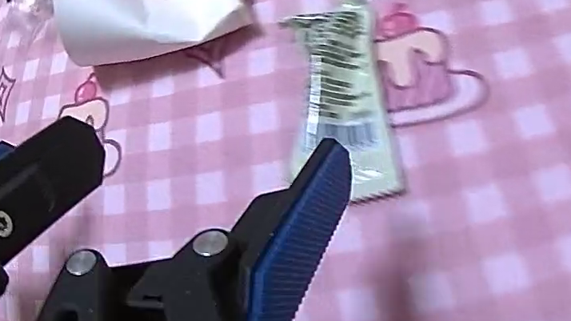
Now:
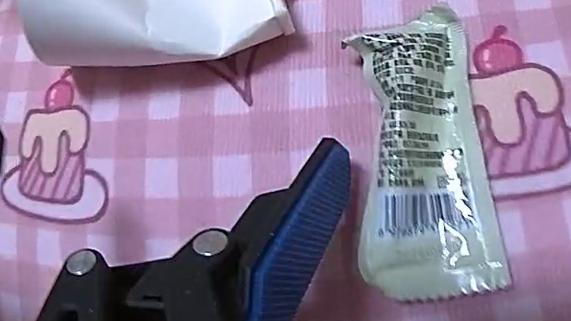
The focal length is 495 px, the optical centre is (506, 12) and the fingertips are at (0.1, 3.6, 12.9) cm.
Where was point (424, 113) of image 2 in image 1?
[338, 66]
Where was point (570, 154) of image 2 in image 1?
[452, 91]
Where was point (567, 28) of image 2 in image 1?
out of view
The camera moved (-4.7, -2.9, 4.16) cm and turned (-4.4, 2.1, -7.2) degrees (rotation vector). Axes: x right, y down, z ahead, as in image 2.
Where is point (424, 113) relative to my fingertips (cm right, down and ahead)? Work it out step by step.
Match in image 1: (338, 66)
Lens distortion: too large to triangulate
Estimated depth ≈ 13.2 cm
Right of the camera ≈ -2.3 cm
Down from the camera ≈ 2.8 cm
From the fingertips = (right, down, depth) − fingertips = (-2.3, 2.8, 13.2) − (0.1, 3.6, 12.9) = (-2.4, -0.8, 0.3) cm
If I closed now, would that point be between the fingertips? maybe
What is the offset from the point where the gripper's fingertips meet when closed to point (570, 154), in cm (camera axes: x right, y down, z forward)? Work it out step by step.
Match in image 1: (452, 91)
Lens distortion: small
Corrected for the turn = (452, 91) rotated by (4.4, -2.1, 7.2) degrees = (427, 44)
Shift in x = 427 − 570 = -143 px
Pixels from centre = 427 − 506 = -79 px
Depth = (focal length × move right − pixels from centre × move ahead) ÷ shift = (495 × (-4.7) − (-79) × 4.16) ÷ (-143) = (-2326.5 − (-328.64)) ÷ (-143) = -1997.86 ÷ (-143) = 14.0 cm
Right of the camera ≈ 1.9 cm
Down from the camera ≈ 4.2 cm
From the fingertips = (right, down, depth) − fingertips = (1.9, 4.2, 14.0) − (0.1, 3.6, 12.9) = (1.8, 0.6, 1.1) cm
If I closed now, would that point be between the fingertips? maybe
